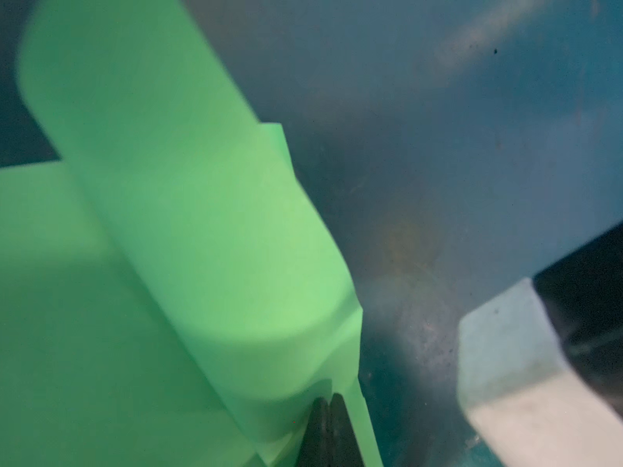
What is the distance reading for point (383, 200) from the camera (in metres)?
0.111

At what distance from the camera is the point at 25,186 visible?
0.067m

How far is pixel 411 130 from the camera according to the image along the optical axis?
4.72 inches

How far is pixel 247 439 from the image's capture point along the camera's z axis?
82 mm

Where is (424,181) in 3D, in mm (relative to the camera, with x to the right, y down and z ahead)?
(54, -23, 122)

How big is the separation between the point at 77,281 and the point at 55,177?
2.5cm

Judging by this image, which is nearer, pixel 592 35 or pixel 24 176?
pixel 24 176

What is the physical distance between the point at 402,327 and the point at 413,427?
1.77 inches

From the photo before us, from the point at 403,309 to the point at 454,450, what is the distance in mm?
82

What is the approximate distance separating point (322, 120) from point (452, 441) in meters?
0.159

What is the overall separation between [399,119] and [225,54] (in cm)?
7.3

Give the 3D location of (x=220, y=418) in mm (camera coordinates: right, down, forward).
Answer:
(-28, 53, 79)

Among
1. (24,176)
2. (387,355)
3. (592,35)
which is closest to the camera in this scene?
(24,176)

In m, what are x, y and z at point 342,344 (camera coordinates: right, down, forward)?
(0.012, 0.040, 0.098)

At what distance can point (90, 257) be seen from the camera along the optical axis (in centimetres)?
7.1

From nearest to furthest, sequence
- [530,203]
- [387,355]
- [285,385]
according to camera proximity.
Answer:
[285,385] → [387,355] → [530,203]

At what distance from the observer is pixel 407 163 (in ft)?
0.386

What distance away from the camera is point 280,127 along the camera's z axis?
0.091 meters

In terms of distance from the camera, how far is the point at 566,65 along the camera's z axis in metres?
0.198

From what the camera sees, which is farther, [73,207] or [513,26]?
[513,26]

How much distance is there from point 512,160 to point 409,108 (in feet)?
0.300

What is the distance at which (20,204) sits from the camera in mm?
66

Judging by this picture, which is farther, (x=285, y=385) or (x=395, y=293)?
(x=395, y=293)
